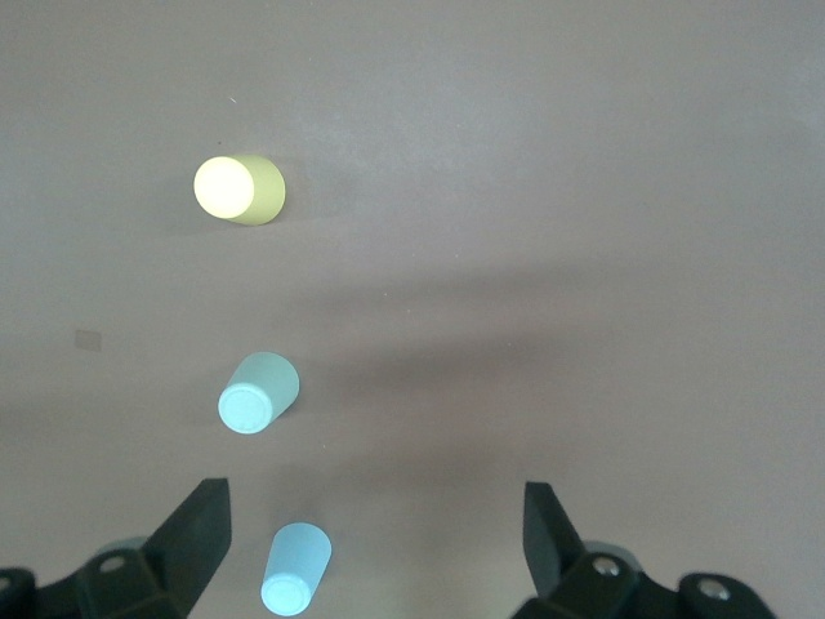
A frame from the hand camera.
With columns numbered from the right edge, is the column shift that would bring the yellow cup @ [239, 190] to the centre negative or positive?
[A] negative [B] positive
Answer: [A]
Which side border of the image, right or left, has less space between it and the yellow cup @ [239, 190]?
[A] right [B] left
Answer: [B]
